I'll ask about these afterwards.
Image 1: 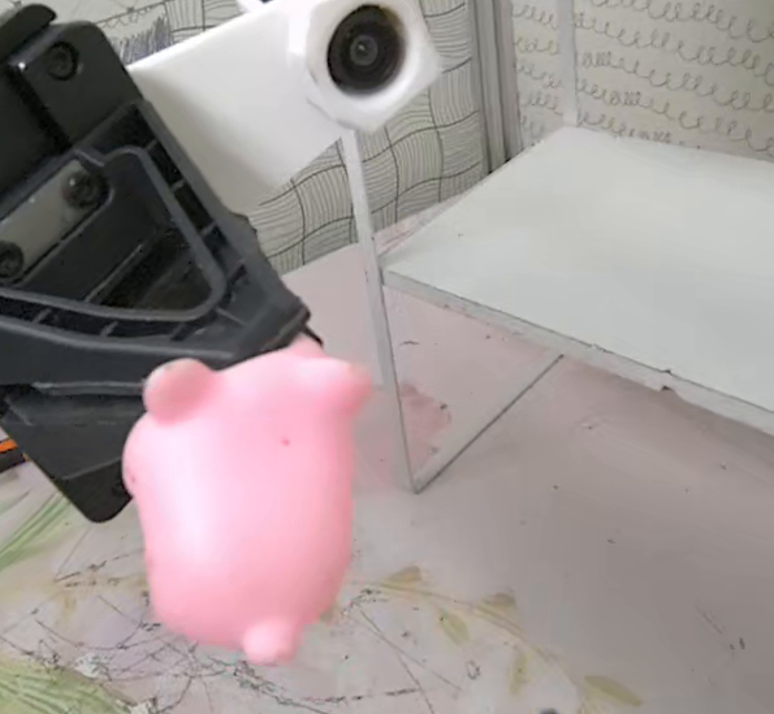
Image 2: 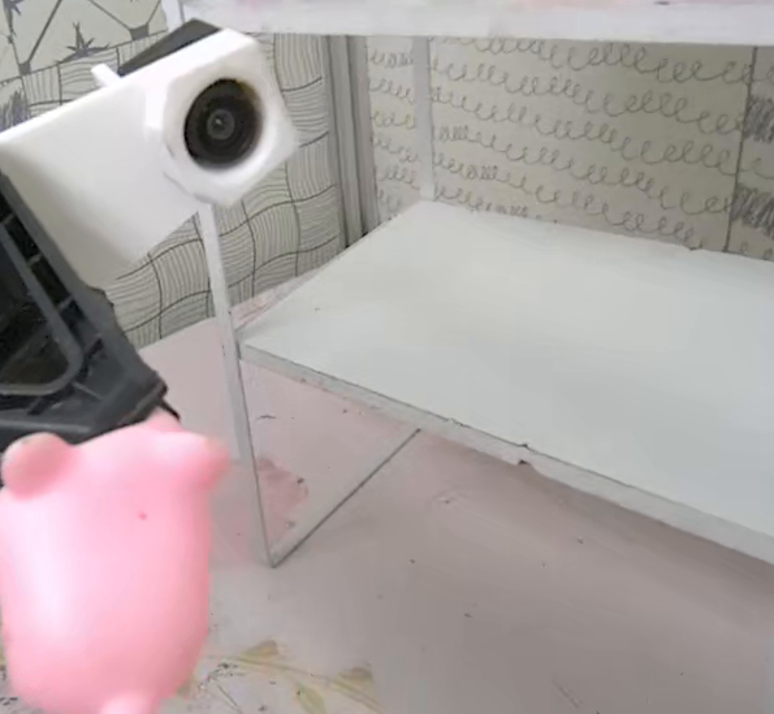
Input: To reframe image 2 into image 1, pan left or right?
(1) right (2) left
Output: 2
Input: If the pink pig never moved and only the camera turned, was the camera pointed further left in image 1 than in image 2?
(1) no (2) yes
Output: 2
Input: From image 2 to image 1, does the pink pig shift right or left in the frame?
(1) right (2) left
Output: 1
